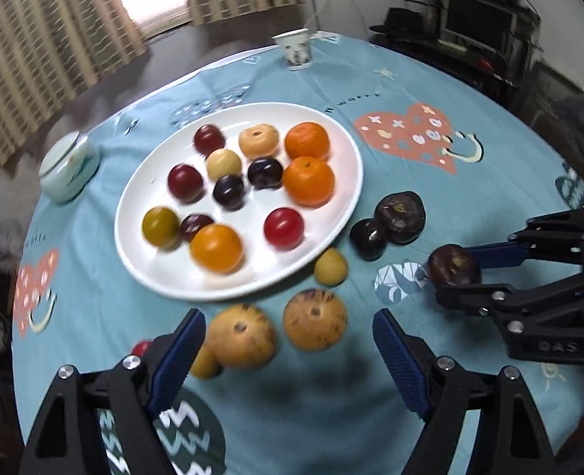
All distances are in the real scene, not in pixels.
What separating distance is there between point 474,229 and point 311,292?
0.559 ft

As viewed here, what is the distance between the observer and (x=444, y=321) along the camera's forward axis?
0.16 meters

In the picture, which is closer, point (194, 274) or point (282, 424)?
point (282, 424)

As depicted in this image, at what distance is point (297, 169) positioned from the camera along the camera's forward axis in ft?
0.67

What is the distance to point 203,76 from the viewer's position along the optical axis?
1.552 feet

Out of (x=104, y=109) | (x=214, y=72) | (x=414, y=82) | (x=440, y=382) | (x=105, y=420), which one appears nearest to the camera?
(x=440, y=382)

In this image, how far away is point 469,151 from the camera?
9.88 inches

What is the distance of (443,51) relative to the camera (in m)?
0.69

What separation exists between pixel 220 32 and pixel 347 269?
1121 mm

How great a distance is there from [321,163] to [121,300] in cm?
22.6

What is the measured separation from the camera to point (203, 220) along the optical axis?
0.21 m

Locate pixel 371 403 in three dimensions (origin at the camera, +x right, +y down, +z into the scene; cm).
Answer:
(5.3, 10.9, 13.5)

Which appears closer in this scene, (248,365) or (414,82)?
(248,365)

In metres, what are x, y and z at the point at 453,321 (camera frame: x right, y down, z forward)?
(0.121, 0.062, 0.156)

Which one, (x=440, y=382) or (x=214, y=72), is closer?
(x=440, y=382)

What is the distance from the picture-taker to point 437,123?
0.28 m

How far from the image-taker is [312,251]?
0.558 feet

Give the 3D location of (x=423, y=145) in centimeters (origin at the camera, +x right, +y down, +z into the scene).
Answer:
(15.8, -11.2, 26.3)

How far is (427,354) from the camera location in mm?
77

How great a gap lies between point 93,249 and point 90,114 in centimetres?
96.2

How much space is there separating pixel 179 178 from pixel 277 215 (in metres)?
0.11

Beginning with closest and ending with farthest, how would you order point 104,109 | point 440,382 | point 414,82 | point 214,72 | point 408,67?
point 440,382 < point 414,82 < point 408,67 < point 214,72 < point 104,109

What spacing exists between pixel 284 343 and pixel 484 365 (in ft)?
0.51
